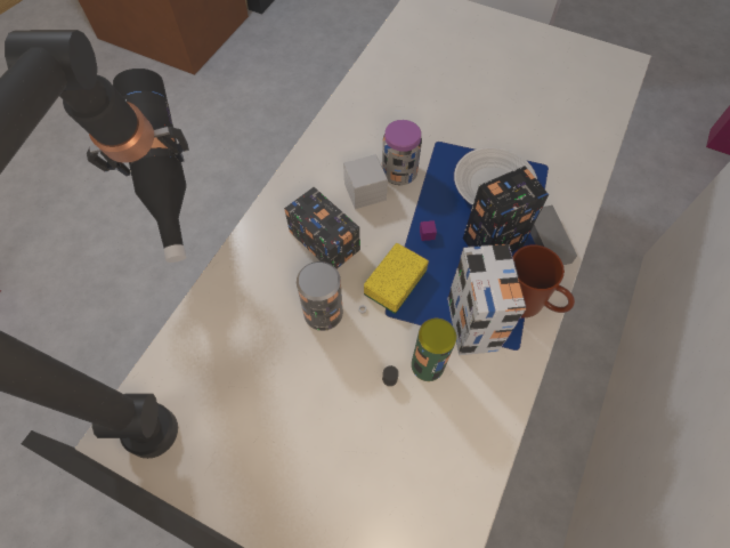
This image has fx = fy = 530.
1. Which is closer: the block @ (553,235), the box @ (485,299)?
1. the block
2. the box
2
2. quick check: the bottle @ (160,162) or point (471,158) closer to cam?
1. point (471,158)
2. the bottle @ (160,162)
2
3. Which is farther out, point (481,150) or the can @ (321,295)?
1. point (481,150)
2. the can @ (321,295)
1
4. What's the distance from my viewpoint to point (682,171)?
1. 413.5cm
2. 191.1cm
2
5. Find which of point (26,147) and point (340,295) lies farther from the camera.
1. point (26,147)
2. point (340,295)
1
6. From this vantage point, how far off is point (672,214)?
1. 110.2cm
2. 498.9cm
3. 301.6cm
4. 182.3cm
4
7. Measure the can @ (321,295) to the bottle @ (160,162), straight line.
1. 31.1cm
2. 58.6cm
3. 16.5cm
1
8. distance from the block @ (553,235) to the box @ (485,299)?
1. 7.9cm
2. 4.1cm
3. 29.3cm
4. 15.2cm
3
